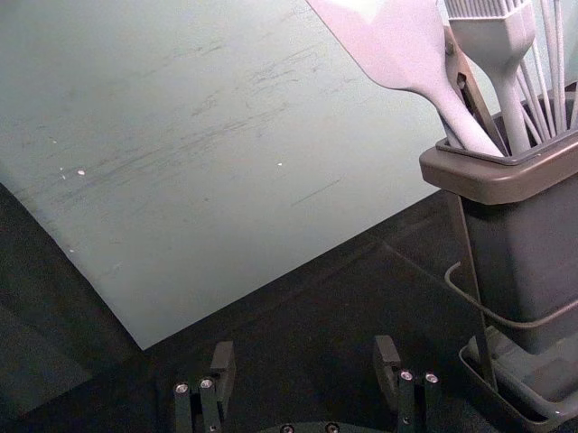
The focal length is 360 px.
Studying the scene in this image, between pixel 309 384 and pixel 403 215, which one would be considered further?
pixel 403 215

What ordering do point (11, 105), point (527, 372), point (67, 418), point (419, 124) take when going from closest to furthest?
1. point (527, 372)
2. point (67, 418)
3. point (11, 105)
4. point (419, 124)

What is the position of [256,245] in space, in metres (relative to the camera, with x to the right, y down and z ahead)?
(-0.070, 0.073, 0.744)

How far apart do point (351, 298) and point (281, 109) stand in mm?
426

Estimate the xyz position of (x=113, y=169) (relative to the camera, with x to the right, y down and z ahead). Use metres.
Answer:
(-0.306, -0.072, 0.611)

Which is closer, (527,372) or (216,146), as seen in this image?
(527,372)

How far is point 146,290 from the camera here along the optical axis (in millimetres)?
696

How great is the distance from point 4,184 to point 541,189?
0.707m

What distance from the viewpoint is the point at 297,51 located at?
65.1 centimetres

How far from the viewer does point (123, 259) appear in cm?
66.4

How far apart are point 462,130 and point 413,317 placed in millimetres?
203

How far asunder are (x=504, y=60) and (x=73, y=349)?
71.8 cm

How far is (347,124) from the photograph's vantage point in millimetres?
726

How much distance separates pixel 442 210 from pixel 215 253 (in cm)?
45.3

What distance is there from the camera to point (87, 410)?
365 mm

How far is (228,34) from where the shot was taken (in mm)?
605

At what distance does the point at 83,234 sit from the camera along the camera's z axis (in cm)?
62.8

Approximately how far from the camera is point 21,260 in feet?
1.810

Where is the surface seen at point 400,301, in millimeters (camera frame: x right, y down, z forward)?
(105, 86, 337)

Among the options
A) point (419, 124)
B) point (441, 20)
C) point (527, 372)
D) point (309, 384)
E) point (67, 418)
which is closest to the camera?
point (441, 20)

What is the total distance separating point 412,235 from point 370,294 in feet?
0.312

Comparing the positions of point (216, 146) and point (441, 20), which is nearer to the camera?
point (441, 20)

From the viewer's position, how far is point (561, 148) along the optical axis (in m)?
0.144
